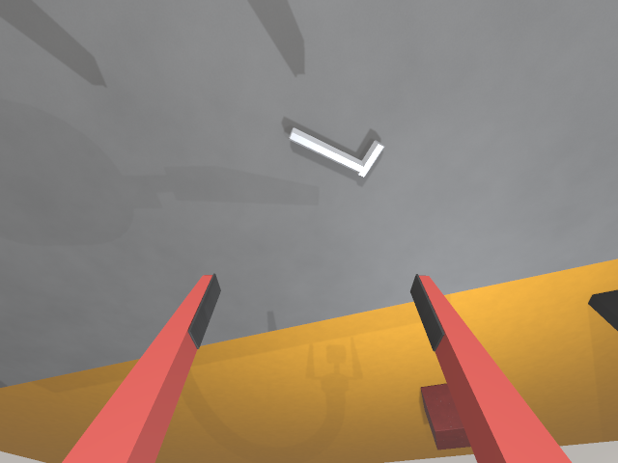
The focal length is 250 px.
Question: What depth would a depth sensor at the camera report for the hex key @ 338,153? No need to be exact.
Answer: 178 mm

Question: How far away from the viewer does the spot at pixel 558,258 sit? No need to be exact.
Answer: 251 mm

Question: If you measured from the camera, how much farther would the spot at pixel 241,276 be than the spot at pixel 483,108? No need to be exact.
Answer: 94 mm

